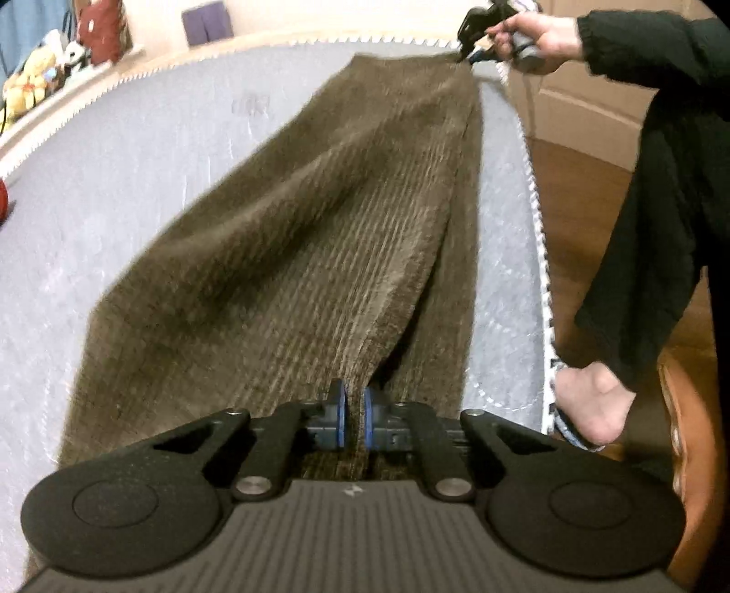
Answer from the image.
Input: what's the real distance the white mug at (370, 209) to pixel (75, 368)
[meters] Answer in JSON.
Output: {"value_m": null}
Input: Locate the grey mattress and estimate the distance from the camera (meters). Answer in JSON.
Output: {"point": [114, 182], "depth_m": 0.375}
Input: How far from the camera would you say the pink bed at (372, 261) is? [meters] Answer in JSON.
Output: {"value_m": null}
Input: quick q: pixel (505, 108) under 0.8 m from the cam? Answer in JSON.
Output: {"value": true}
Input: the depth at pixel (467, 24)? [meters] Answer in JSON.
Output: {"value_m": 0.370}
